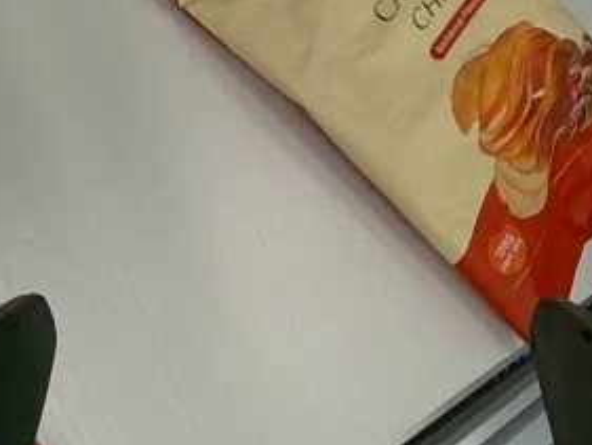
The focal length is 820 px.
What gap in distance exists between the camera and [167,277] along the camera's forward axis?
361 mm

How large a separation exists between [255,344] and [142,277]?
6.4cm

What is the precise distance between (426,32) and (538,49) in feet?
0.240

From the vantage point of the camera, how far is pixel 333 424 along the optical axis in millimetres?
403

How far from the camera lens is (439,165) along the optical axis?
0.413 m

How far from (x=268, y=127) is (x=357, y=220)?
2.67 inches

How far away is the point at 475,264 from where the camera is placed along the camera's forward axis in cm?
42.9

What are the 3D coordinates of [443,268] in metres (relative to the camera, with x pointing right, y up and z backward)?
(0.081, -0.025, -0.452)

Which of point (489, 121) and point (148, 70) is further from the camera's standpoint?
point (489, 121)

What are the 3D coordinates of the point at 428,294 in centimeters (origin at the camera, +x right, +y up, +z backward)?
(7.2, -3.8, -44.4)

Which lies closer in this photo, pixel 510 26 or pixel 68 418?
pixel 68 418

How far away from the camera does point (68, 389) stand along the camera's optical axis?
13.09 inches

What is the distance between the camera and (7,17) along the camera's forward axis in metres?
0.332

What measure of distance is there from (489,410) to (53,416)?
0.247 m

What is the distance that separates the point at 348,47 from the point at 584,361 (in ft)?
0.946

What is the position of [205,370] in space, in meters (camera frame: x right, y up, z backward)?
(-0.040, -0.065, -0.367)

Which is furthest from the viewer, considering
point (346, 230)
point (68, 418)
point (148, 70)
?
point (346, 230)

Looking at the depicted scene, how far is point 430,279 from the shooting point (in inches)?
17.57

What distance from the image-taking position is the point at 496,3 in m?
0.430

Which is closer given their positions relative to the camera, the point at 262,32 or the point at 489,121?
the point at 262,32

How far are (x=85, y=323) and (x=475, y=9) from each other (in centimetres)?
25.0

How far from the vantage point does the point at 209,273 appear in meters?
0.372

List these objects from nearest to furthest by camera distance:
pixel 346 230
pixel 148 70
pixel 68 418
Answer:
pixel 68 418 → pixel 148 70 → pixel 346 230
